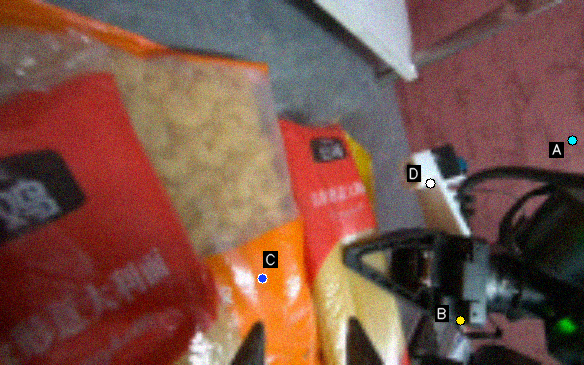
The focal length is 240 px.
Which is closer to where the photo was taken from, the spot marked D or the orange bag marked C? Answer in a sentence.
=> The orange bag marked C is closer to the camera.
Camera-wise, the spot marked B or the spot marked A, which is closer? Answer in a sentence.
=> I'd say the spot marked B.
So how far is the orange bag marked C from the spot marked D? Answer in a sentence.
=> They're about 17.8 centimeters apart.
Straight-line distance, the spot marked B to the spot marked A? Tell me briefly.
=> 45.0 centimeters or so.
